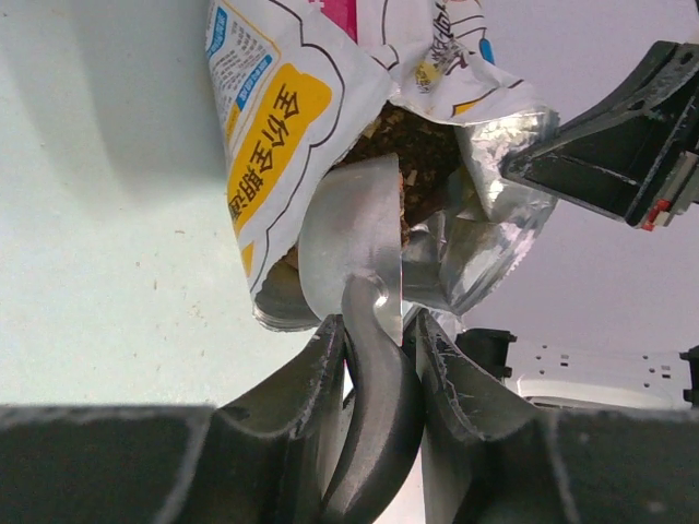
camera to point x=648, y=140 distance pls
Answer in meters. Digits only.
0.254
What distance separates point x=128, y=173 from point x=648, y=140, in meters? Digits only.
0.298
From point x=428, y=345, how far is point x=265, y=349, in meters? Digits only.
0.300
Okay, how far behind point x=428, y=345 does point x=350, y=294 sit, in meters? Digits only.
0.037
